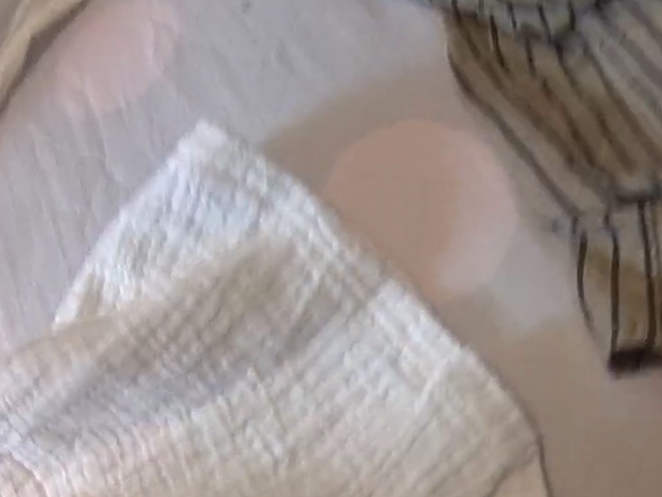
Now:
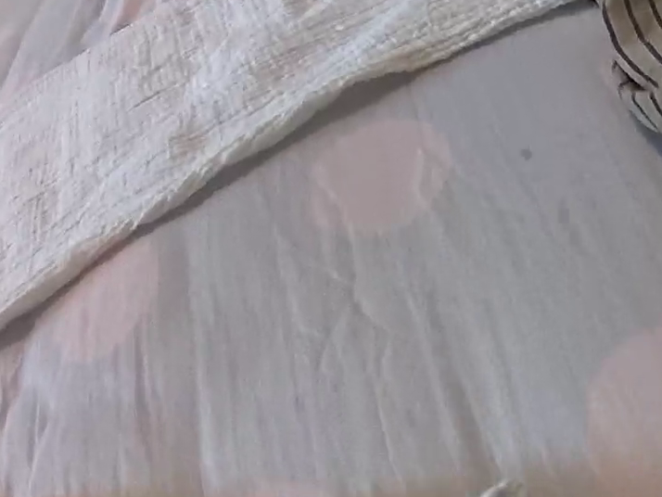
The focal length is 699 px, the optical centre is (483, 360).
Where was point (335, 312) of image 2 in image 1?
[90, 184]
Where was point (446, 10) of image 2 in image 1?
out of view
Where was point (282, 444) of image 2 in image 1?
[63, 313]
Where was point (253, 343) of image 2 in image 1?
[25, 231]
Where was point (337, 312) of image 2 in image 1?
[93, 184]
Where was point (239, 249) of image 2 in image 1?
[2, 152]
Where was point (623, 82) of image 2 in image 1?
out of view
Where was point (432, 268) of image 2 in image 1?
[170, 124]
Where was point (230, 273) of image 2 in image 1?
out of view
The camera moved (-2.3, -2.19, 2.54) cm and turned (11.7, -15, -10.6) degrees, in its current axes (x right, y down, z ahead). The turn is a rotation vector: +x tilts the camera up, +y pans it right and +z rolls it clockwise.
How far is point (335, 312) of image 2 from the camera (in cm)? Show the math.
Match in image 1: (90, 184)
Lens distortion: too large to triangulate
Depth ≈ 28.2 cm
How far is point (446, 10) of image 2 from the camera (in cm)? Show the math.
Match in image 1: out of view, so can't triangulate
Depth ≈ 36.6 cm
